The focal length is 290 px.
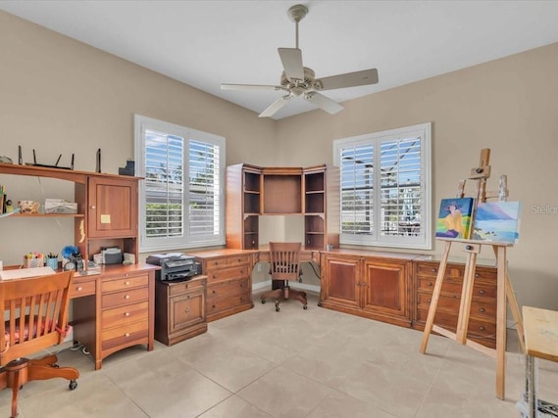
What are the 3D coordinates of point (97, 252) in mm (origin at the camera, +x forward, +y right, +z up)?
(3170, -2022, -481)

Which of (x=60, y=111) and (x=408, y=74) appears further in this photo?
(x=408, y=74)

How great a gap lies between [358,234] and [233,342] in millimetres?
2646

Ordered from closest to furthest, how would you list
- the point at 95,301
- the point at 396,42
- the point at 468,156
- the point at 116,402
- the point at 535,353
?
the point at 535,353
the point at 116,402
the point at 95,301
the point at 396,42
the point at 468,156

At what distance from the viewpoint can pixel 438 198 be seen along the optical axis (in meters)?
4.12

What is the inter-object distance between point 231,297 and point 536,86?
452 centimetres

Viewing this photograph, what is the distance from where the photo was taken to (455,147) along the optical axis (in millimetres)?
4018

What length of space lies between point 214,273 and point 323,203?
2207mm

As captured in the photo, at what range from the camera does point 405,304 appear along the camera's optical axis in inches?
147

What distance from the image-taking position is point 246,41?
10.5 feet

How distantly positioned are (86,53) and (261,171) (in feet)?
8.97

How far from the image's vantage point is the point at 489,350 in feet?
8.39

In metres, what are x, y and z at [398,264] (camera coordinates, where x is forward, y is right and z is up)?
(3.80, 1.52, -0.71)

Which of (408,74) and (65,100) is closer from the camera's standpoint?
(65,100)

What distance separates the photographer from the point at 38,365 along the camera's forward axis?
2185mm

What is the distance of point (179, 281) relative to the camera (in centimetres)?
327

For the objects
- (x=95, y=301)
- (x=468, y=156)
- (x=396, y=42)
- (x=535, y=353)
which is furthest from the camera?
(x=468, y=156)

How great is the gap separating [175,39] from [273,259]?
3.05 meters

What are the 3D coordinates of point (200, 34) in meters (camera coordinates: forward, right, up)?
(3.06, -0.84, 1.84)

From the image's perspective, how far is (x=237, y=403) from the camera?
7.03 feet

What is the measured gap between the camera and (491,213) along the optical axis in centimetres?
263

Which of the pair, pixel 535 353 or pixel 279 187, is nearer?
pixel 535 353

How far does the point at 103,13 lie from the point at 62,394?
333 cm
